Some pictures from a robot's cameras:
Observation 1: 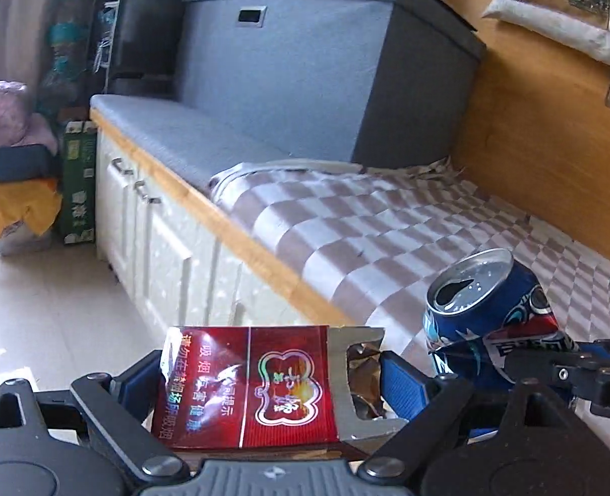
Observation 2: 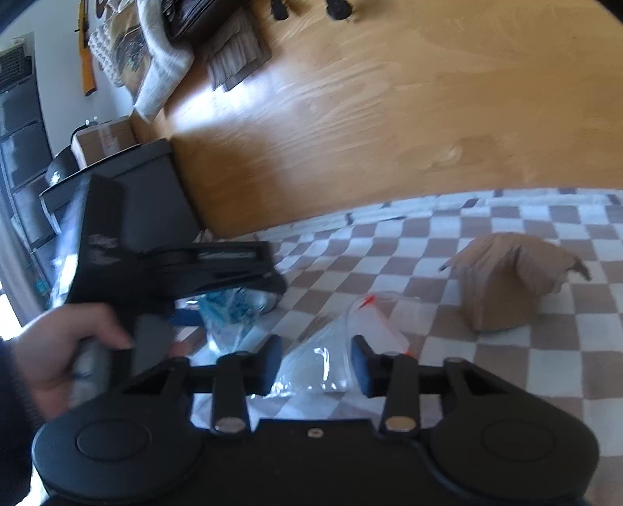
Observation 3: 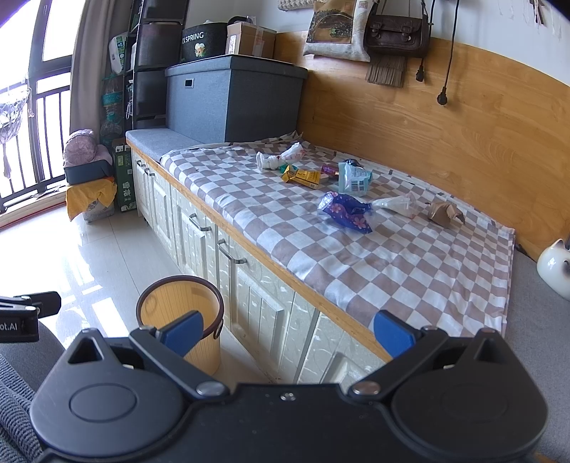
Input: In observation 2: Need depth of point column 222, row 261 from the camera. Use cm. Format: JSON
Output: {"value_cm": 17.7}
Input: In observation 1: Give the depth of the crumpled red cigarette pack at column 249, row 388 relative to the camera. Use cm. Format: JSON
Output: {"value_cm": 11.3}
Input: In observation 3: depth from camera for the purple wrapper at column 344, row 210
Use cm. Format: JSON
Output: {"value_cm": 49.5}
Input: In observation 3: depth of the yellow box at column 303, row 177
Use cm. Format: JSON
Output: {"value_cm": 66.3}
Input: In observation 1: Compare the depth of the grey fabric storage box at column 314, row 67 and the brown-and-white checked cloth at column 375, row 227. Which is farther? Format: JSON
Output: {"value": "grey fabric storage box"}
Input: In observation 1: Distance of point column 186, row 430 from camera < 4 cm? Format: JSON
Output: {"value": false}
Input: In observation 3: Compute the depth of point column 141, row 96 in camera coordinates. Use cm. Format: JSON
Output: {"value_cm": 113.7}
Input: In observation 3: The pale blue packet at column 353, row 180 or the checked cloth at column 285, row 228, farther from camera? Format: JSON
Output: {"value": "pale blue packet"}
